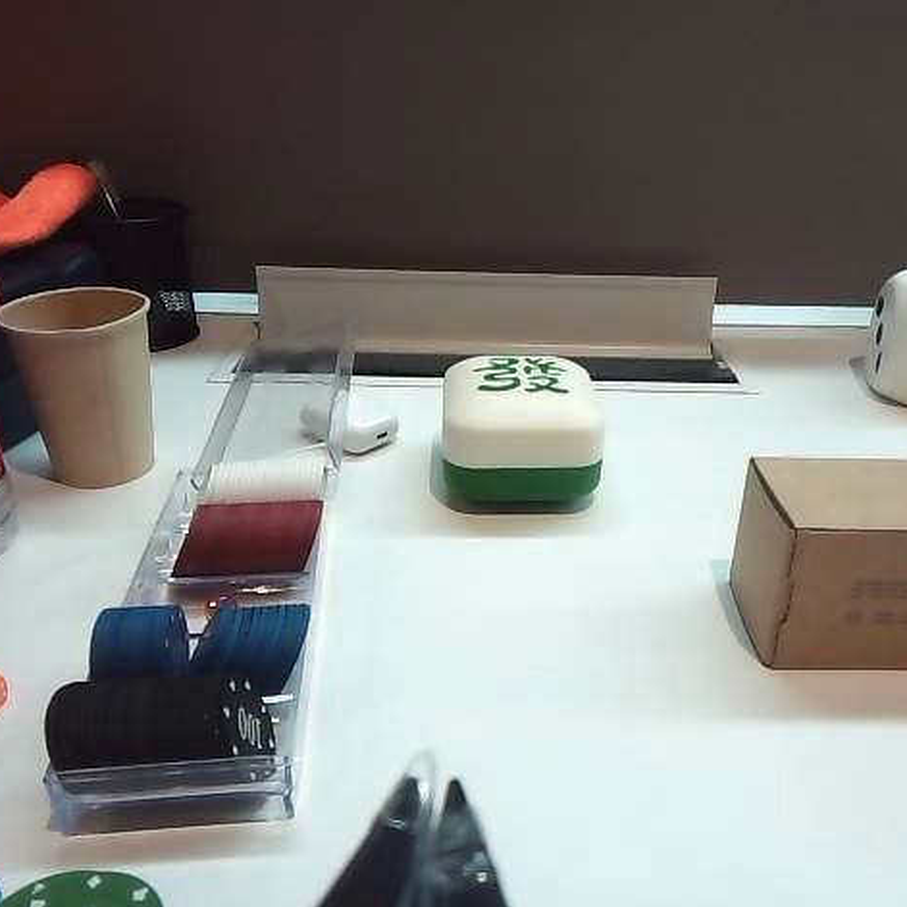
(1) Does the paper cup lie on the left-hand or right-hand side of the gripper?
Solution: left
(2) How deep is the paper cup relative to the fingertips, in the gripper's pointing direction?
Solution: approx. 34.5 centimeters
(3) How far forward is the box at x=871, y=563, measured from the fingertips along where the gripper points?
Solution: approx. 21.7 centimeters
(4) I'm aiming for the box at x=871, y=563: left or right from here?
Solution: right
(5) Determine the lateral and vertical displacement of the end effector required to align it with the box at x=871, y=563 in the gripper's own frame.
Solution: right: 14.7 centimeters; down: 12.0 centimeters
